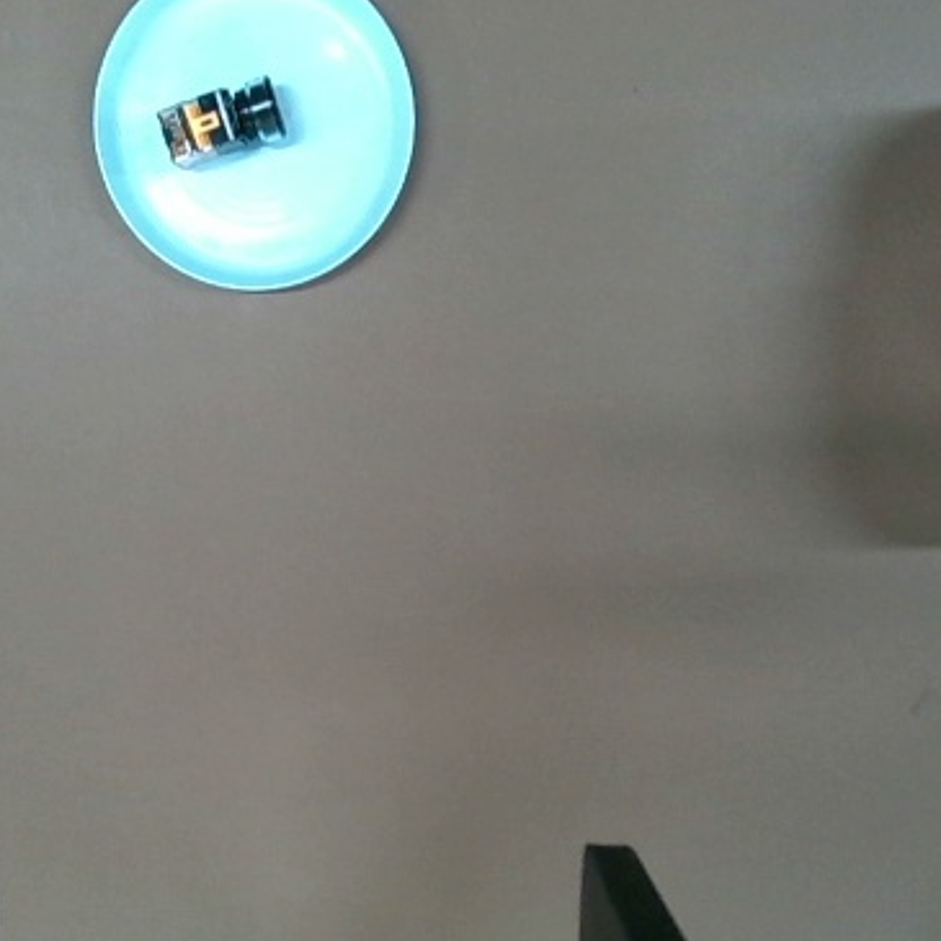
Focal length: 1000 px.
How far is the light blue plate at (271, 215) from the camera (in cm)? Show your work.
Real size ≈ 18.5 cm
Edge pixels: (94, 121), (413, 121)
Size in the image = 413 - 94 = 319 px
Distance = focal length * real size / size in the image = 1000 * 18.5 / 319 = 58.0 cm
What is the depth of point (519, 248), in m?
0.593
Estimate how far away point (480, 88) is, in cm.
57.6
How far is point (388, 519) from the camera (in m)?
0.632
